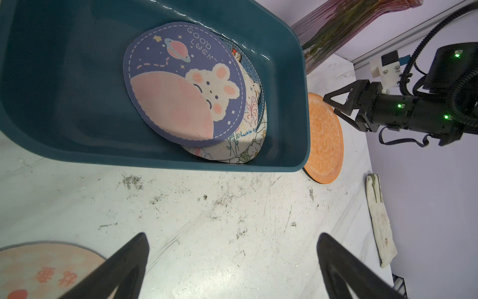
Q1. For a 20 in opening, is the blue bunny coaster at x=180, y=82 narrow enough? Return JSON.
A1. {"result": true}

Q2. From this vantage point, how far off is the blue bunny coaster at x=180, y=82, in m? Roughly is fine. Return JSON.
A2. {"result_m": 0.23}

